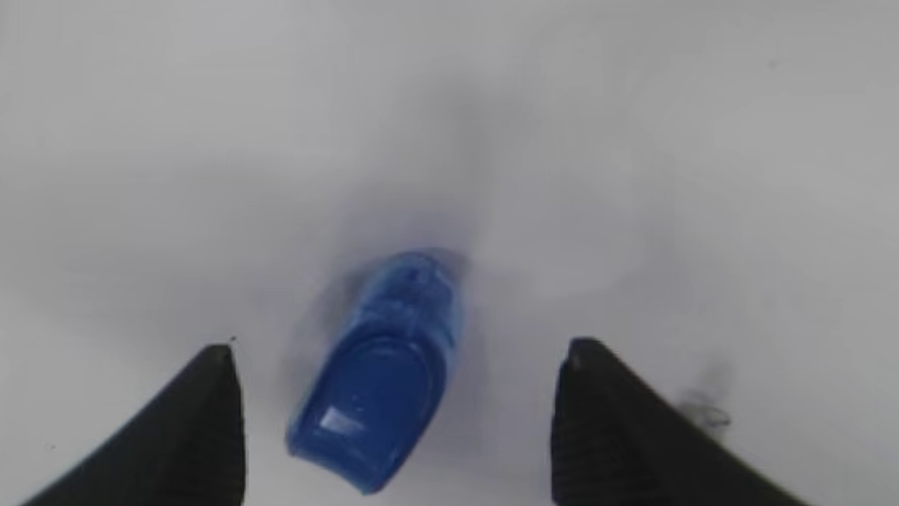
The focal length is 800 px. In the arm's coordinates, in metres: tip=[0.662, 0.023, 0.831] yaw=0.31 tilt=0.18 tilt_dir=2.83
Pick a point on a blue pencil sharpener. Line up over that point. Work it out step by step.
Blue pencil sharpener: at (382, 369)
Going straight down, the gripper lands at: (395, 352)
Gap right in the picture: about -0.003 m
Gap up in the picture: about -0.002 m
Picture right, in the arm's axes = (cos(yaw), sin(yaw)) = (cos(0.31), sin(0.31)) = (0.952, 0.305)
Picture up, in the arm's axes = (-sin(yaw), cos(yaw)) = (-0.305, 0.952)
Move = gap right * picture right + gap up * picture up = -0.003 * (0.952, 0.305) + (-0.002) * (-0.305, 0.952) = (-0.002, -0.003) m
Target = tip + move = (0.662, 0.023) + (-0.002, -0.003) = (0.660, 0.020) m
Length of the move = sqrt((-0.002)^2 + (-0.003)^2) = 0.004 m
Lined up to begin with (within 0.02 m)? 0.004 < 0.02, so yes
